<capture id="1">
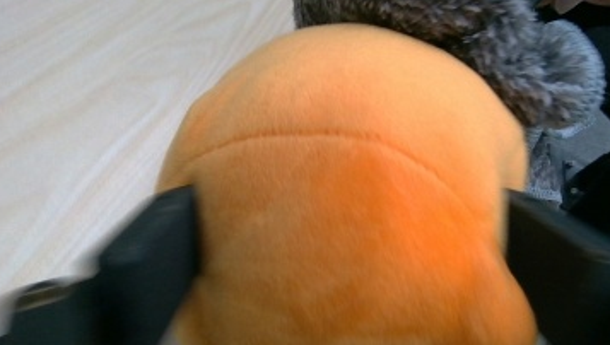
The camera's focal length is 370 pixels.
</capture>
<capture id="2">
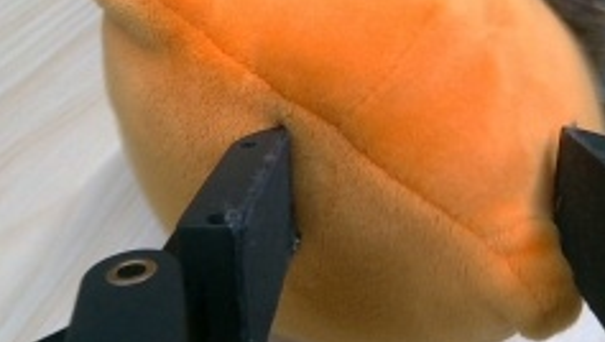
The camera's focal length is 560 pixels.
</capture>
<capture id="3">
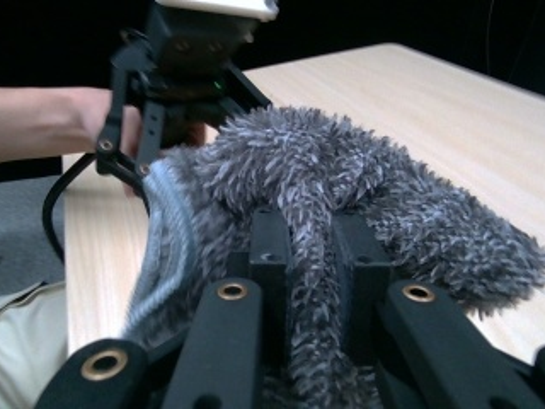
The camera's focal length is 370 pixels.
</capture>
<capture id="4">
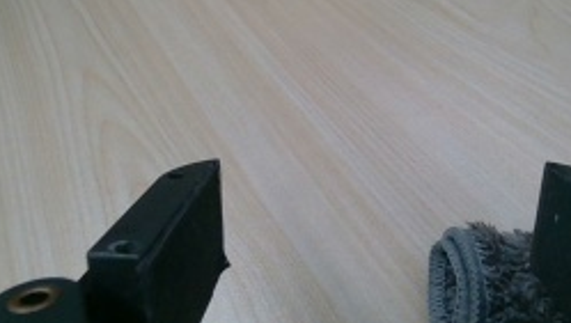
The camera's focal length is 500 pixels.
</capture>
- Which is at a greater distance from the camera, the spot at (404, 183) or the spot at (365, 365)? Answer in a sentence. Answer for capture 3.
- Of the spot at (404, 183) and the spot at (365, 365), the camera is farther from the spot at (404, 183).
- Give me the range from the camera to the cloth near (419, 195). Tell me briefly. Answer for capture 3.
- The depth of the cloth near (419, 195) is 4 inches.
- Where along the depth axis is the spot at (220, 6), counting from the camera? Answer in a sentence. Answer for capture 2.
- Measured from the camera, the spot at (220, 6) is 4 inches away.
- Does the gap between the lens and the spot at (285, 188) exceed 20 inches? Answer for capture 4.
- No
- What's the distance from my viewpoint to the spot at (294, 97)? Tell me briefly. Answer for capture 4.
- The spot at (294, 97) sits 8 inches from the camera.
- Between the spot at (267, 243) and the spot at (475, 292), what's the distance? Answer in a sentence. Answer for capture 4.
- Measured point to point, the spot at (267, 243) and the spot at (475, 292) are 3 inches apart.
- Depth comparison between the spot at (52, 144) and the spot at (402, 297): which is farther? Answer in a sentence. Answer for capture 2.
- For the spot at (52, 144) versus the spot at (402, 297), the deeper object is the spot at (52, 144).
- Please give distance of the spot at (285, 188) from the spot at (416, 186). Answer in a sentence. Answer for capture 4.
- The spot at (285, 188) and the spot at (416, 186) are 2 inches apart.
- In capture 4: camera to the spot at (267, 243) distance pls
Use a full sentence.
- The camera's distance to the spot at (267, 243) comes out to 7 inches.
